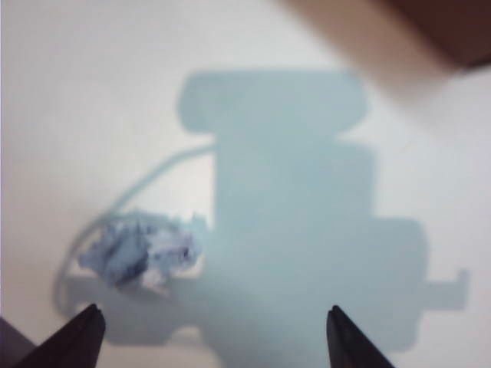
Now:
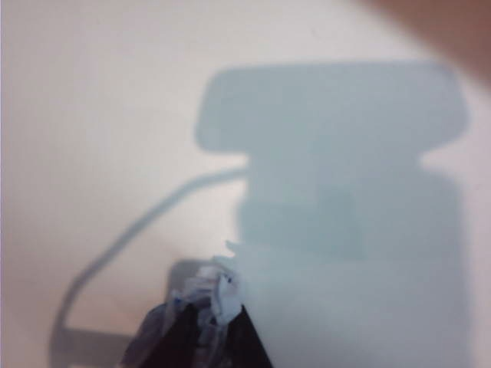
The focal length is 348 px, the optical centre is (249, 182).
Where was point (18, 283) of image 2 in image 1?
out of view
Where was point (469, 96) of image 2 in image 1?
[330, 60]
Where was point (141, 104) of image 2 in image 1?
[100, 31]
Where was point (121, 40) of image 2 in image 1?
out of view
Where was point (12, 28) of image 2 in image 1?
out of view
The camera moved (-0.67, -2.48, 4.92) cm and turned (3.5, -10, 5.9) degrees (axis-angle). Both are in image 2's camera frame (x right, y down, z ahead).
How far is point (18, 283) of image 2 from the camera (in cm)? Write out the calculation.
Same point in image 1: out of view, so can't triangulate
Estimated depth ≈ 13.6 cm
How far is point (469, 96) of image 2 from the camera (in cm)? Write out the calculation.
Same point in image 1: (330, 60)
Lens distortion: small
Without the rotation = (330, 60) rotated by (-3.5, 10, -5.9) degrees = (382, 66)
Parallax in x = 382 − 469 = -87 px
Pixels from centre = 382 − 249 = 133 px
Depth = (focal length × move right − pixels from centre × move ahead) ÷ parallax = (348 × (-0.67) − 133 × 4.92) ÷ (-87) = (-233.16 − 654.36) ÷ (-87) = -887.52 ÷ (-87) = 10.2 cm
